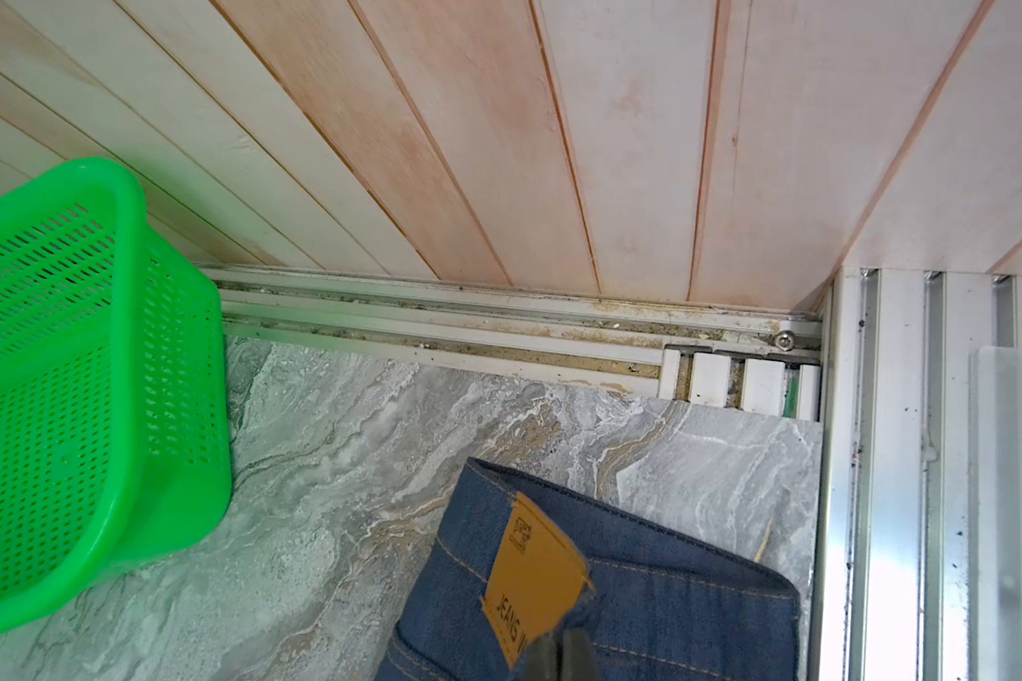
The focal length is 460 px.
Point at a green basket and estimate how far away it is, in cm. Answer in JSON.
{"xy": [63, 390], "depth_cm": 39.3}
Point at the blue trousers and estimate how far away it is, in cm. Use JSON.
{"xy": [696, 636], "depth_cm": 23.2}
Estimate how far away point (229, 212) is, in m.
0.346
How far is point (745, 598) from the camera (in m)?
0.231
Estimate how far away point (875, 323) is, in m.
0.250
